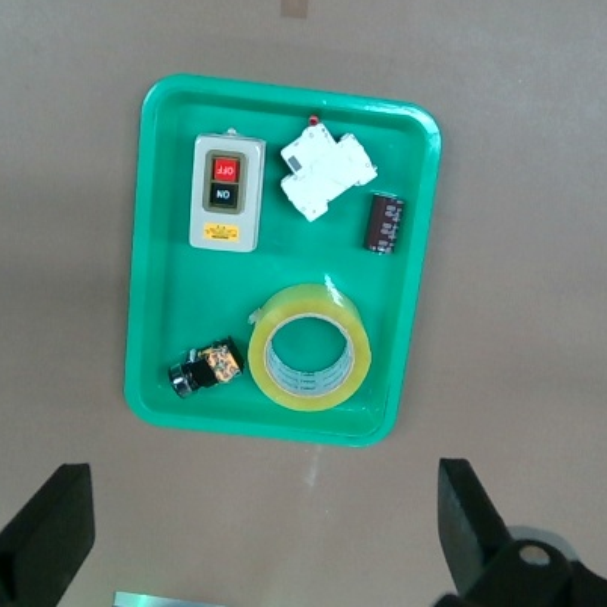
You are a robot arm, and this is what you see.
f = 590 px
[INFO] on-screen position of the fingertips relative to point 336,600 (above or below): above
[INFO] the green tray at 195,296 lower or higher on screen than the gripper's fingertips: higher
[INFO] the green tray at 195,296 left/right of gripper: left
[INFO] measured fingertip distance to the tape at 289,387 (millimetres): 389
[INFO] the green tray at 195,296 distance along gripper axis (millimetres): 405
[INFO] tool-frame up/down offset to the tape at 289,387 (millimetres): down 98
